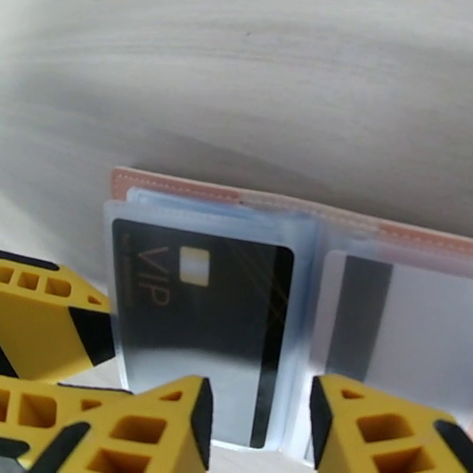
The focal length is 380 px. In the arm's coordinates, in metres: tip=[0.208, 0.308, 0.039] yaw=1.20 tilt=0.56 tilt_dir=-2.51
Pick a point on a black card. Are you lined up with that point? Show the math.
Black card: at (207, 305)
Where the gripper would land: (301, 363)
Error right in the image ≈ -0.025 m
Error up in the image ≈ 0.019 m
Image right, in the arm's axes = (cos(yaw), sin(yaw)) = (cos(1.20), sin(1.20)) = (0.362, 0.932)
Image up, in the arm's axes = (-sin(yaw), cos(yaw)) = (-0.932, 0.362)
Move = error right × image right + error up × image up = -0.025 × (0.362, 0.932) + 0.019 × (-0.932, 0.362) = (-0.027, -0.016) m
New position = tip + move = (0.208, 0.308) + (-0.027, -0.016) = (0.181, 0.292) m
Distance to move = √((-0.027)² + (-0.016)²) = 0.031 m
Lined up (within 0.02 m)? 0.031 ≥ 0.02, so no
